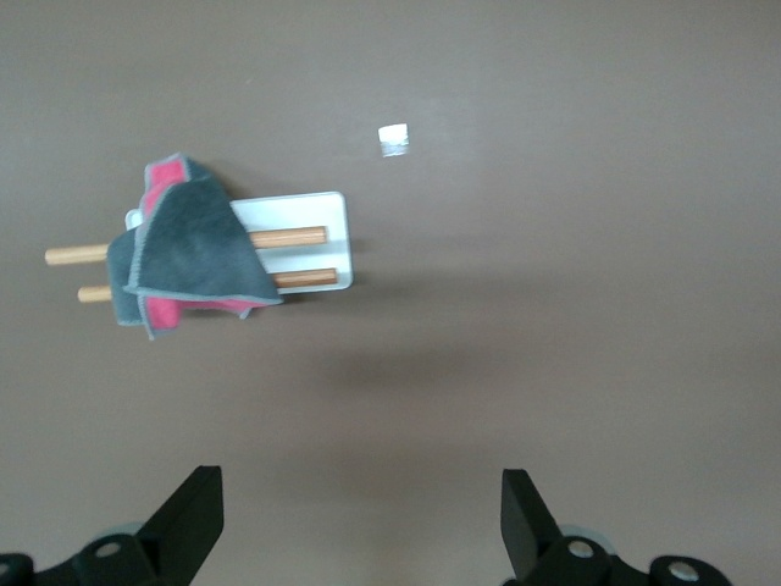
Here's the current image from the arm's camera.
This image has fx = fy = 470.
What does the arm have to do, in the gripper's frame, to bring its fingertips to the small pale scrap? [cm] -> right 1.0; up 19.8; forward 35.0
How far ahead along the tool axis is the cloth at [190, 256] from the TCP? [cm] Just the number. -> 22.8
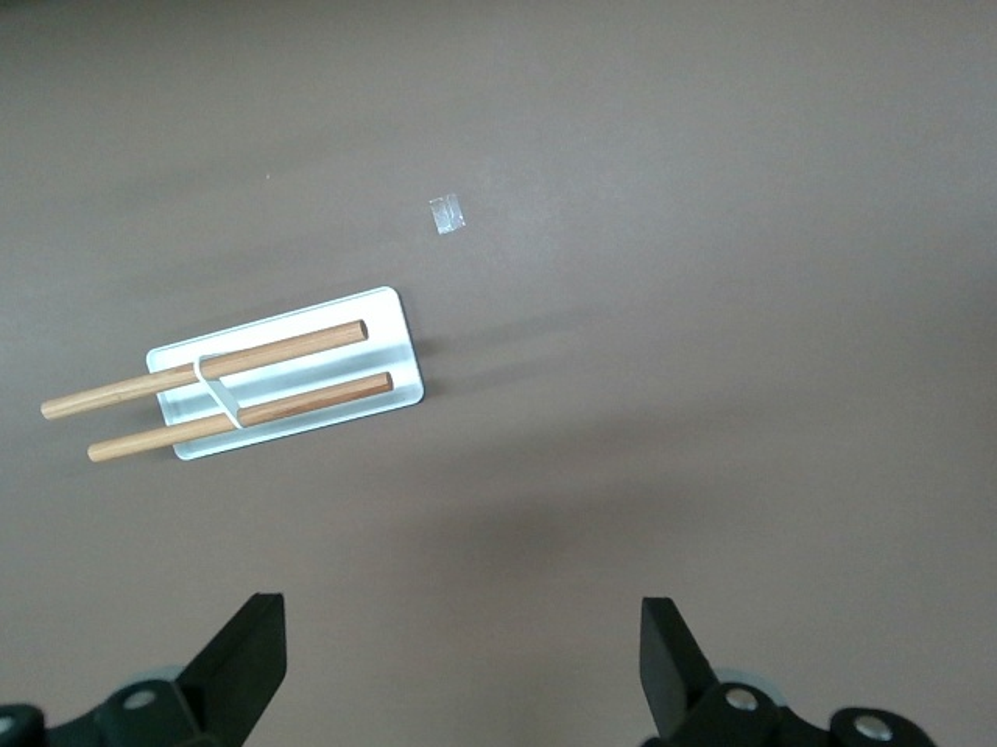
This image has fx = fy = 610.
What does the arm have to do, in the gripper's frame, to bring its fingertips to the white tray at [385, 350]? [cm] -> left 9.3; up 5.6; forward 37.1
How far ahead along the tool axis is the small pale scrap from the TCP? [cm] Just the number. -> 37.0
